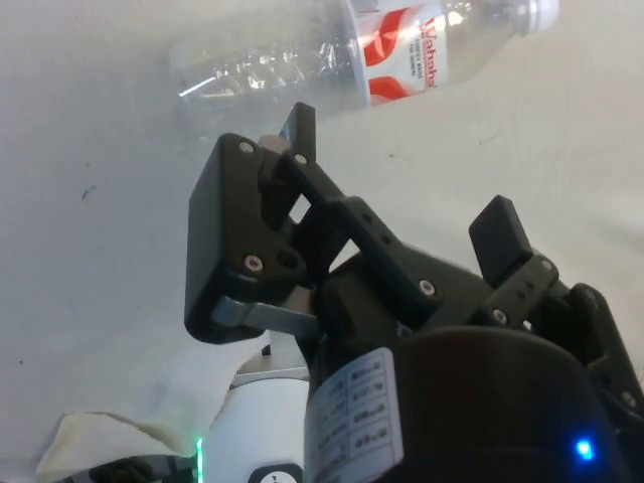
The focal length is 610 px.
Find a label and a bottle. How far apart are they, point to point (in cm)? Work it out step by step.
Label: pixel (400, 40), depth ≈ 33.9 cm
Bottle: pixel (338, 55), depth ≈ 34.2 cm
Gap in the image plane ≈ 3.5 cm
Depth gap = 34.2 − 33.9 = 0.3 cm
Total distance = √(gap in the image plane² + depth gap²) = √(3.5² + 0.3²) = 3.5 cm
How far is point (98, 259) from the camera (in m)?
0.49
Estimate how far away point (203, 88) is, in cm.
35.4
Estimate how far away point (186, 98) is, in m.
0.36
